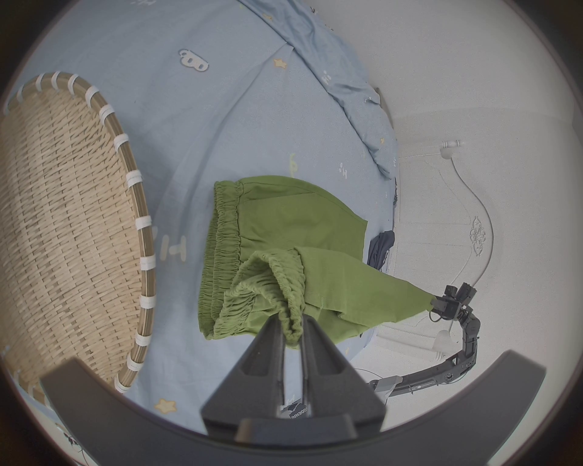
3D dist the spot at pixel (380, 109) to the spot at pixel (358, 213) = 56 cm
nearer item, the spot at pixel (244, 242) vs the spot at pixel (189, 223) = the spot at pixel (189, 223)
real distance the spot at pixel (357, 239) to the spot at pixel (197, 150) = 48 cm
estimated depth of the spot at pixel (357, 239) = 49 cm
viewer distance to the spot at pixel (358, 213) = 49 cm
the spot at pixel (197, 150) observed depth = 15 cm
